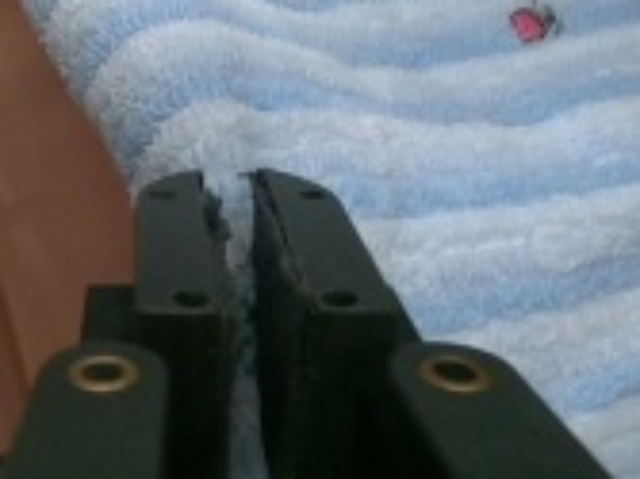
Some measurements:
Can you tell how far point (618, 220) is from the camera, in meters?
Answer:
0.180 meters from the camera.
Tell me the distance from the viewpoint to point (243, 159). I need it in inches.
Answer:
That's 5.0 inches.
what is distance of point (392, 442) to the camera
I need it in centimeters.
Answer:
That's 7.5 centimeters.
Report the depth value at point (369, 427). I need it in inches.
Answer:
Estimated at 3.2 inches.
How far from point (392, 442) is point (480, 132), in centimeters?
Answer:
Around 11.2 centimeters, point to point.
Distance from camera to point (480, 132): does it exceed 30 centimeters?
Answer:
Nope
